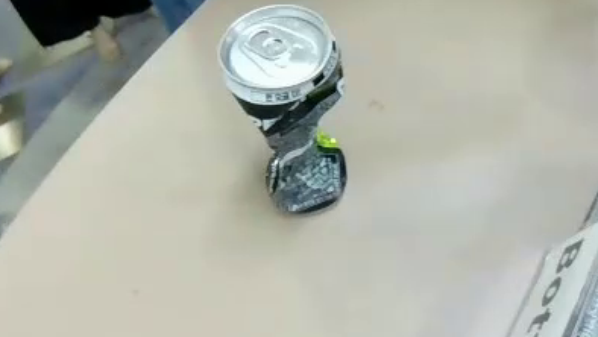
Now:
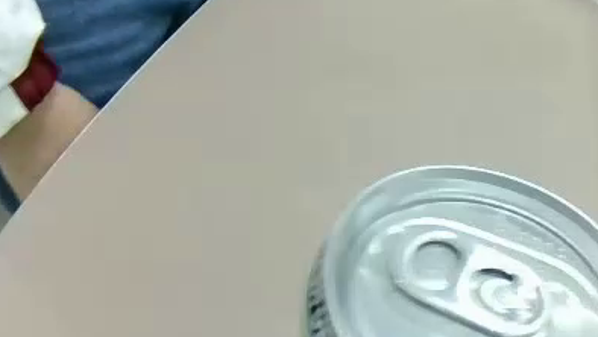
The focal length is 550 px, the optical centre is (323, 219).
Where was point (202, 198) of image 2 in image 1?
hidden
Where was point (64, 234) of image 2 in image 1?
[200, 38]
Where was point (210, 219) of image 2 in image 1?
hidden
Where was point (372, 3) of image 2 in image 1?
out of view
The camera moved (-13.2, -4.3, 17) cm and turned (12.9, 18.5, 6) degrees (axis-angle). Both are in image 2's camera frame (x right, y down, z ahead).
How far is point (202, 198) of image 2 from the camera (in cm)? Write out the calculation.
In image 1: hidden, so can't triangulate
Estimated depth ≈ 24.3 cm
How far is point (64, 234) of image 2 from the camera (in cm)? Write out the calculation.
In image 1: (200, 38)
Lens distortion: too large to triangulate
Estimated depth ≈ 22.3 cm
